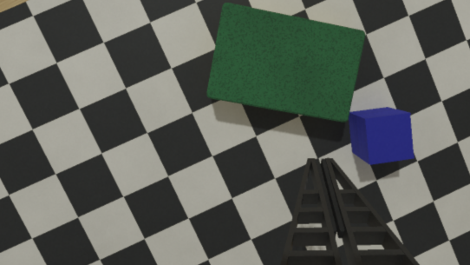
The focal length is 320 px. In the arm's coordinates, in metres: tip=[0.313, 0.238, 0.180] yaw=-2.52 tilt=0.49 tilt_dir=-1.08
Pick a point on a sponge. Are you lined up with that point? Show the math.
Sponge: at (284, 62)
Spot straight below the gripper: (279, 119)
Error right in the image ≈ -0.001 m
Error up in the image ≈ 0.039 m
Image right, in the arm's axes = (cos(yaw), sin(yaw)) = (cos(-2.52), sin(-2.52)) = (-0.813, -0.582)
Image up, in the arm's axes = (-sin(yaw), cos(yaw)) = (0.582, -0.813)
Move = error right · image right + error up · image up = -0.001 · (-0.813, -0.582) + 0.039 · (0.582, -0.813) = (0.024, -0.031) m
Target = tip + move = (0.313, 0.238) + (0.024, -0.031) = (0.337, 0.207) m
Length of the move = √(0.024² + (-0.031)²) = 0.039 m
Lined up (within 0.02 m)? 0.039 ≥ 0.02, so no
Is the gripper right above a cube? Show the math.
Cube: at (381, 135)
Spot straight below the gripper: (279, 119)
Error right in the image ≈ 0.059 m
Error up in the image ≈ -0.007 m
Image right, in the arm's axes = (cos(yaw), sin(yaw)) = (cos(-2.52), sin(-2.52)) = (-0.813, -0.582)
Image up, in the arm's axes = (-sin(yaw), cos(yaw)) = (0.582, -0.813)
Move = error right · image right + error up · image up = 0.059 · (-0.813, -0.582) + (-0.007) · (0.582, -0.813) = (-0.052, -0.029) m
Target = tip + move = (0.313, 0.238) + (-0.052, -0.029) = (0.261, 0.209) m
Length of the move = √((-0.052)² + (-0.029)²) = 0.060 m
Lined up (within 0.02 m)? 0.060 ≥ 0.02, so no
